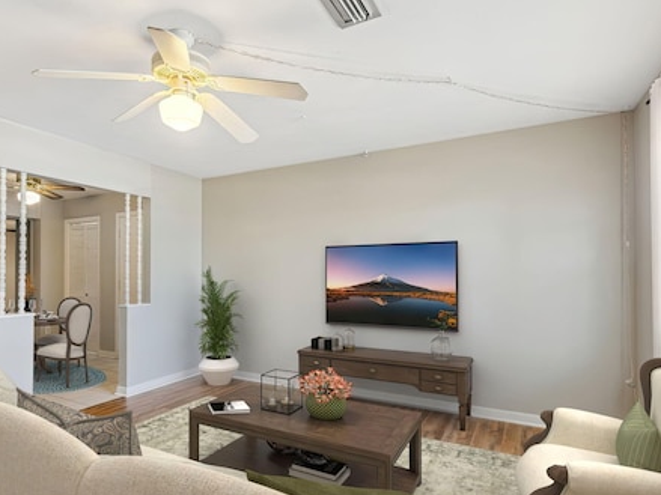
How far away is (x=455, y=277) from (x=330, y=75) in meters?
2.24

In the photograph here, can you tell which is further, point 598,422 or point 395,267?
point 395,267

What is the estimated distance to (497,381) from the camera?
398cm

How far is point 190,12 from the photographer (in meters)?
2.08

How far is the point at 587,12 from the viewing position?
2289 mm

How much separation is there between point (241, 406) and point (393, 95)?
2375 mm

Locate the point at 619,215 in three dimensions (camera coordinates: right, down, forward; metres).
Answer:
(2.26, -0.24, 3.69)

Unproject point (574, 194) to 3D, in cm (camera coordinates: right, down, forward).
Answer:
(200, -42, 384)

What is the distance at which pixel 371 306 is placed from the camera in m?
4.47

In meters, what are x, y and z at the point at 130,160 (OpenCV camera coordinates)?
(-2.22, -0.96, 4.52)

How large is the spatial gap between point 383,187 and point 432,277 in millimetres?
1058

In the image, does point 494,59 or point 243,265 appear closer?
point 494,59

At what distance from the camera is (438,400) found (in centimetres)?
415

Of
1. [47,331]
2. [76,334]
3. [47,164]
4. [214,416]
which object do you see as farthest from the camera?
[47,331]

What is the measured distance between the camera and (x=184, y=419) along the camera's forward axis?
142 inches

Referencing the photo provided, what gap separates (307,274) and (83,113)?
8.93ft

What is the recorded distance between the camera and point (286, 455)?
2600 millimetres

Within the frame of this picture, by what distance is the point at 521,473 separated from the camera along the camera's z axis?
2093mm

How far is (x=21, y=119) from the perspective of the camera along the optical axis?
130 inches

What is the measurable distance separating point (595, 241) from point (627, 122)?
94 centimetres

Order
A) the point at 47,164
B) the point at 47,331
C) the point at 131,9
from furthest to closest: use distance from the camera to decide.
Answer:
the point at 47,331, the point at 47,164, the point at 131,9

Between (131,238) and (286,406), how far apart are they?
450cm

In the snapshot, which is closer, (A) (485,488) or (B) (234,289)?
(A) (485,488)
